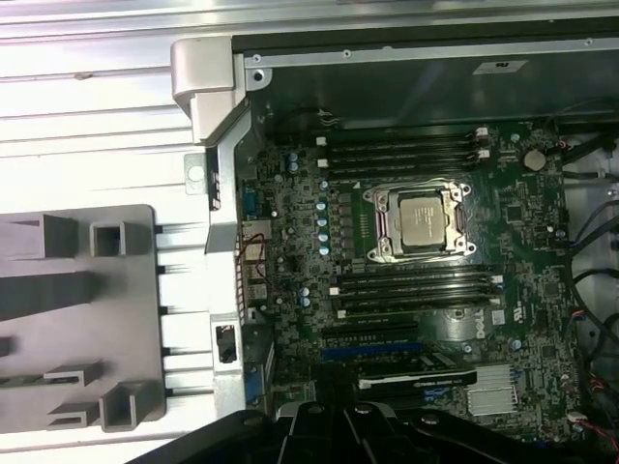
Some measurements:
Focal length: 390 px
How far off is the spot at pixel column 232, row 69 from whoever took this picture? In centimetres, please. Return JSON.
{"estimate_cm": 20.9}

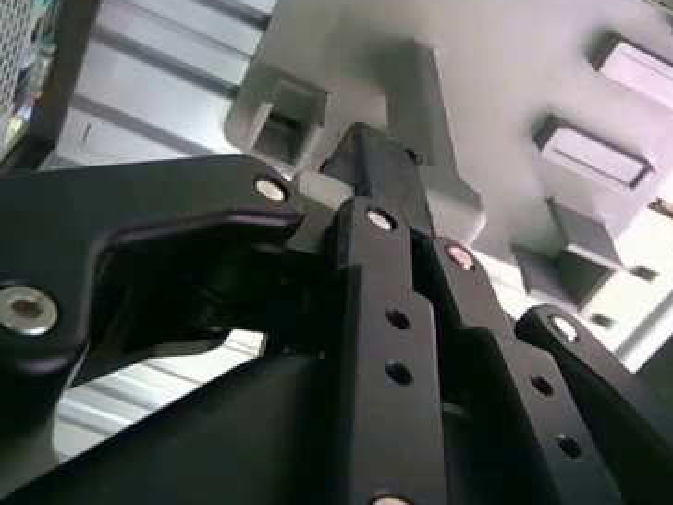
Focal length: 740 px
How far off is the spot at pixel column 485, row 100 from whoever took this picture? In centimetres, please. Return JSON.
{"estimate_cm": 35.4}

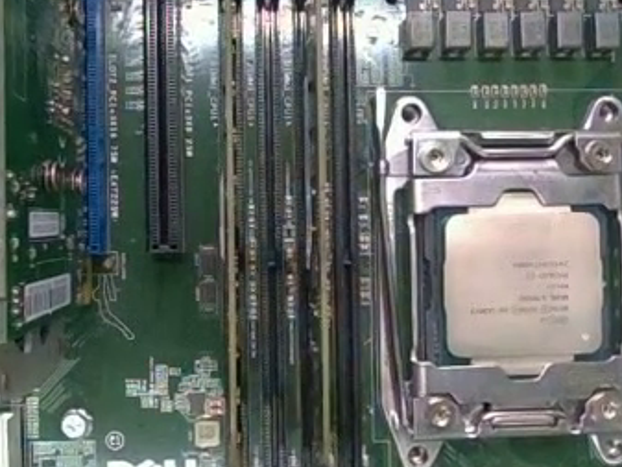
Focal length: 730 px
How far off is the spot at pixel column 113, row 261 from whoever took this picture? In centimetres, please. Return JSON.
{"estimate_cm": 19.8}

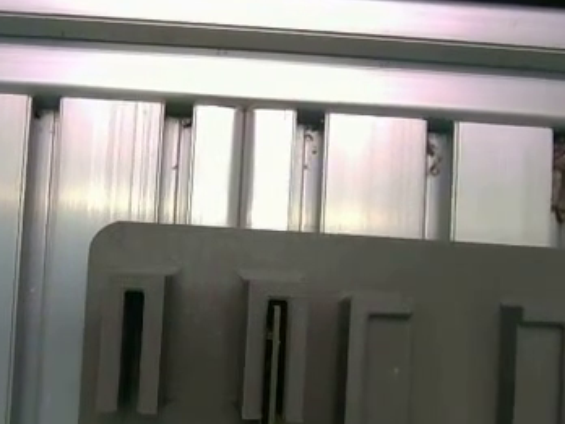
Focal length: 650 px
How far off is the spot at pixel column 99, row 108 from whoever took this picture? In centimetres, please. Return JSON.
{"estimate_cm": 19.3}

